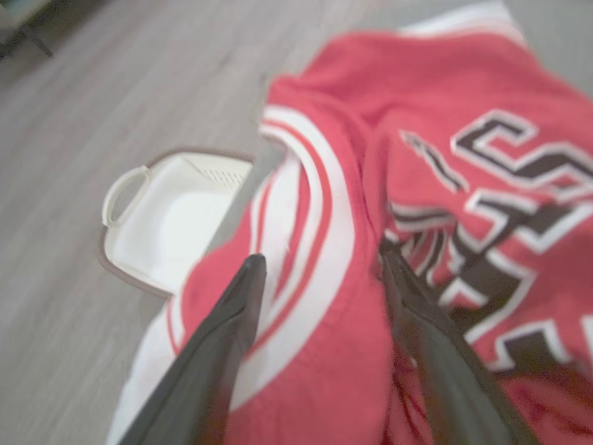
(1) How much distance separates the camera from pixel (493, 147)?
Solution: 10.4 cm
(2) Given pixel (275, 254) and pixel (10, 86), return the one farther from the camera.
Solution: pixel (10, 86)
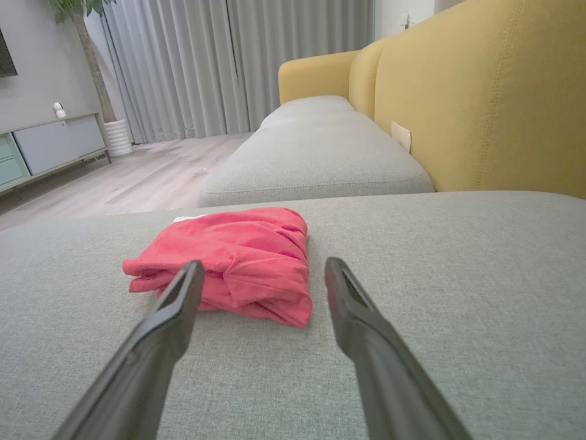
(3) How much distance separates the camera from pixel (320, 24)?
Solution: 341.1 cm
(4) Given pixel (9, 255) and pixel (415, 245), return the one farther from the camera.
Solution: pixel (9, 255)
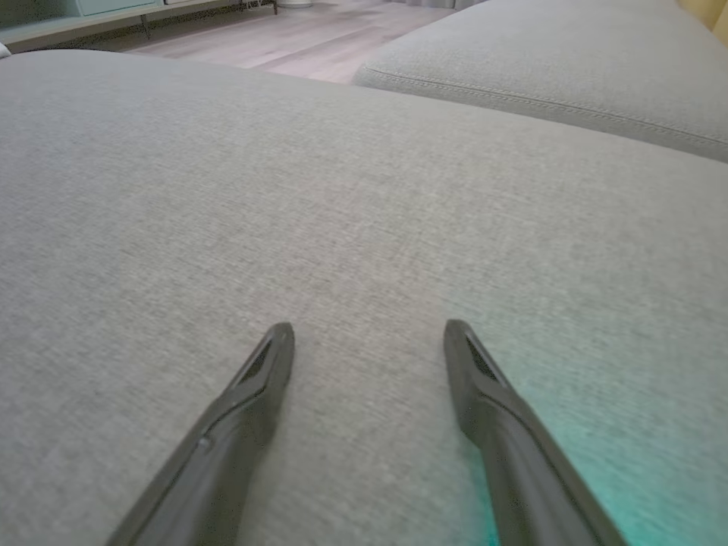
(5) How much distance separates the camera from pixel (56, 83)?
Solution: 28.5 cm
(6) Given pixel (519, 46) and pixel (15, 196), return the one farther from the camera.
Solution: pixel (519, 46)
